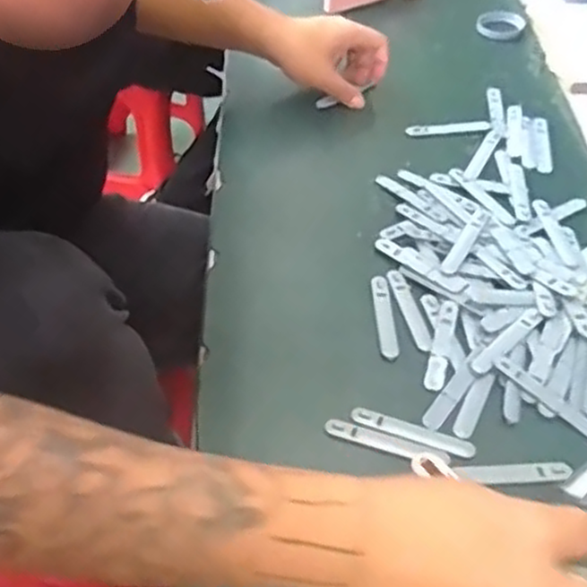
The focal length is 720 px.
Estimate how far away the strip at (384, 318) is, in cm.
63.8
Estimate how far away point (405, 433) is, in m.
0.559
